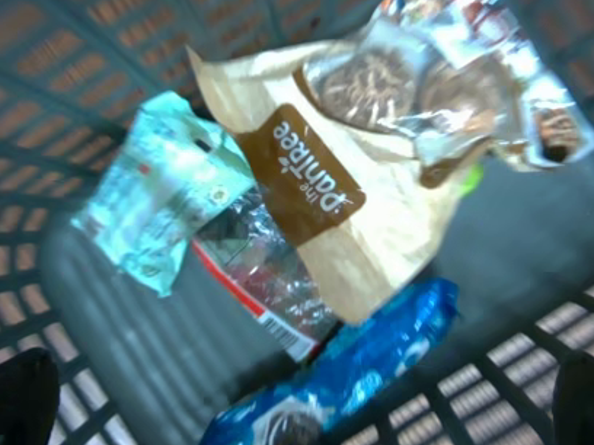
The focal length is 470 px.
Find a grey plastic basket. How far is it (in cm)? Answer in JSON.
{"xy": [8, 45], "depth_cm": 17.1}
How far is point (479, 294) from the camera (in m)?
0.308
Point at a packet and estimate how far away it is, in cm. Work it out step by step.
Location: (178, 176)
Endpoints: (116, 157), (203, 224)
Size in pixels = √((203 − 116)² + (224 − 157)²) = 110 px
Actual size ≈ 6.3 cm
Depth = focal length × actual size ÷ size in pixels = 470 × 6.3 ÷ 110 = 26.9 cm
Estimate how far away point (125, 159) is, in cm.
27.3
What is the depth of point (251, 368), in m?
0.317
